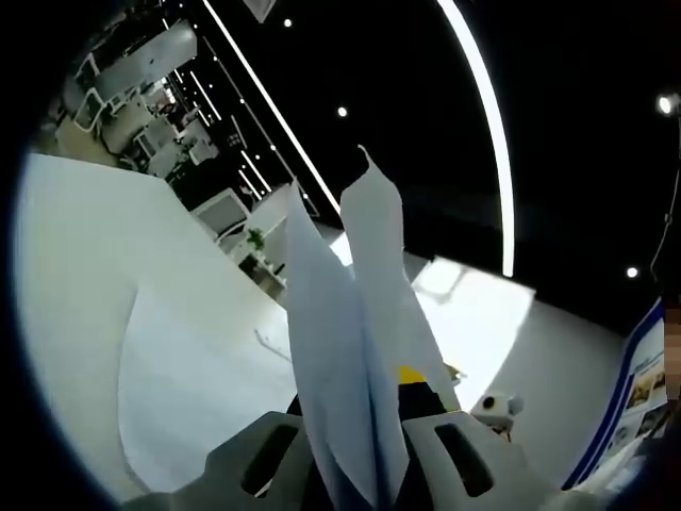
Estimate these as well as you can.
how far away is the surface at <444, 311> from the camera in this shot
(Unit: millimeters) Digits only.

2804

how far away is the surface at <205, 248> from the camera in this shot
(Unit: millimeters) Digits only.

560

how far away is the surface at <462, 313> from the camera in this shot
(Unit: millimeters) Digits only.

2656

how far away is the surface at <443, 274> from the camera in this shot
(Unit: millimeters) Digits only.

3258

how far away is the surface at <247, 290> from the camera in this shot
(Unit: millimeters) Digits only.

673

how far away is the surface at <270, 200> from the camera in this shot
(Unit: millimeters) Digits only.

5318

